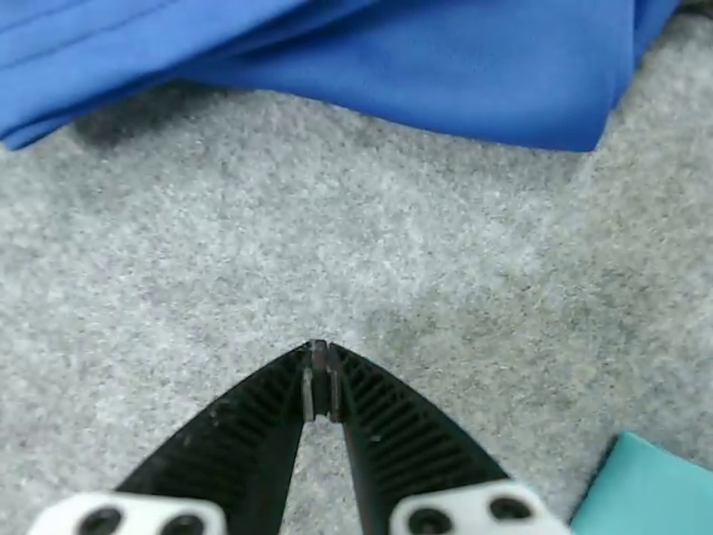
Depth-wise, of point (x=548, y=51) and point (x=689, y=457), the nearer is point (x=548, y=51).
The estimated depth of point (x=388, y=230) from the camera is fourteen centimetres.
The camera sees point (x=74, y=165) at a depth of fourteen centimetres.
